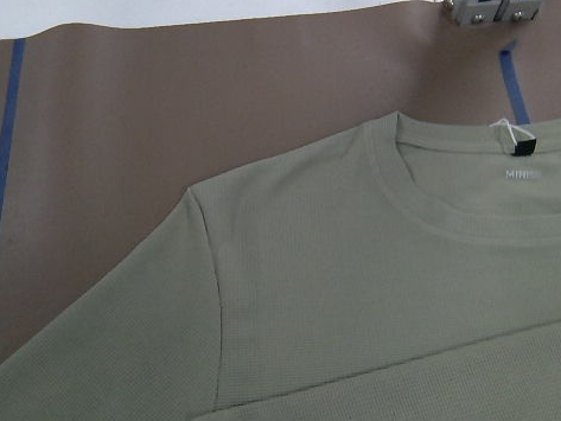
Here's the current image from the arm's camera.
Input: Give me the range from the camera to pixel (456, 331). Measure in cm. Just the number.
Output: 35.7
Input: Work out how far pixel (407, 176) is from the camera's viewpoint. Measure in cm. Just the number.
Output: 40.8
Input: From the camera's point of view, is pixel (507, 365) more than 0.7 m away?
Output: No
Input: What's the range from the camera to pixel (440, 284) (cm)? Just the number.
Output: 37.1
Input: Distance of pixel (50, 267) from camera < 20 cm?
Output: No
